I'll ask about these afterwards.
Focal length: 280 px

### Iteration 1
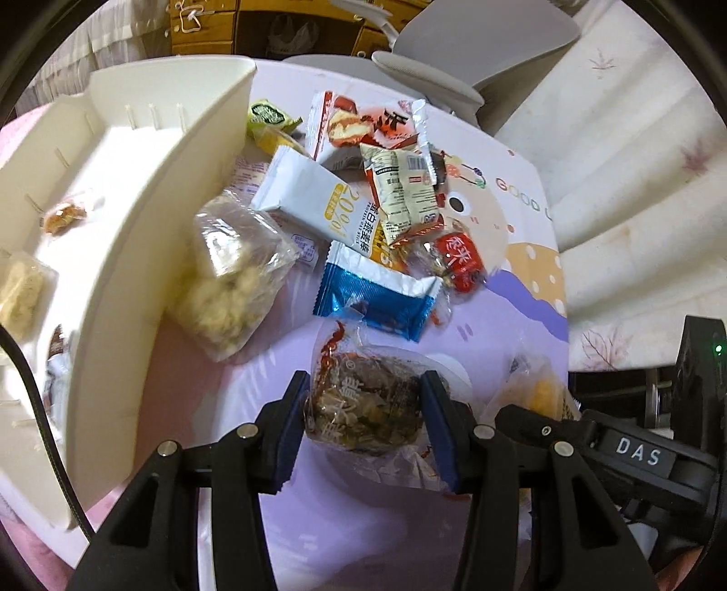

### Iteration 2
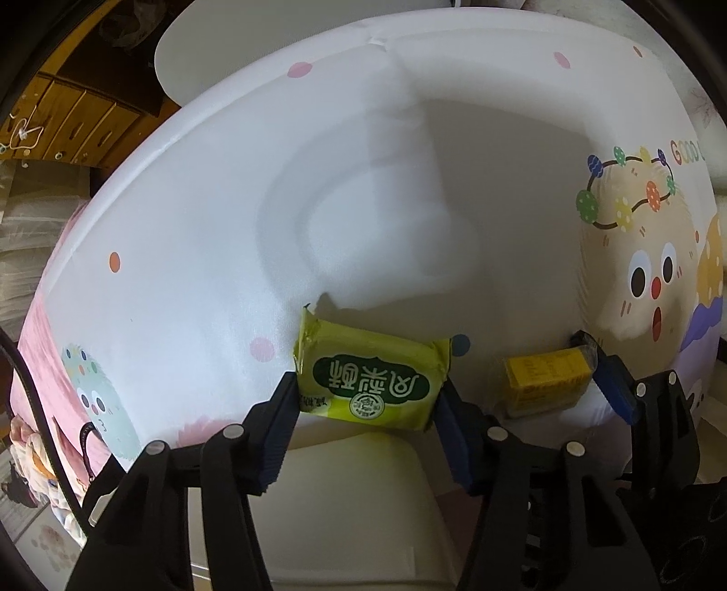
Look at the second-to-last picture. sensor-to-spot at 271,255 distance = 13.3cm
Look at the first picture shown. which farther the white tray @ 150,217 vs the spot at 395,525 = The spot at 395,525
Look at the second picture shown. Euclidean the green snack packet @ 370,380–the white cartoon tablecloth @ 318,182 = 8.3cm
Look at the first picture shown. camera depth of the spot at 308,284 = 19.3cm
